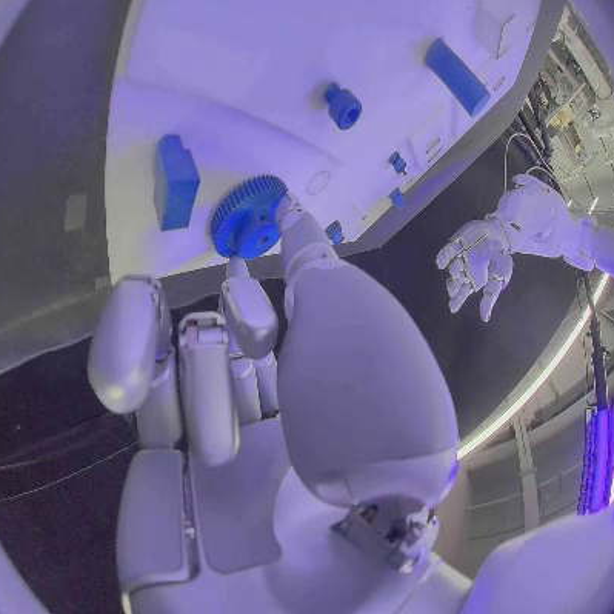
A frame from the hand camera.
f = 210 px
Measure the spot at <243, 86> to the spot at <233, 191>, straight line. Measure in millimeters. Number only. 57
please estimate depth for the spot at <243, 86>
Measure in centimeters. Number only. 5.8
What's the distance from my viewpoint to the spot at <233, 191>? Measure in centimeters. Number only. 11.0
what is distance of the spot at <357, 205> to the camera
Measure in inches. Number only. 9.9
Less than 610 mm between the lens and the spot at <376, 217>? Yes.
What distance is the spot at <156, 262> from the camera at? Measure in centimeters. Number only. 11.4
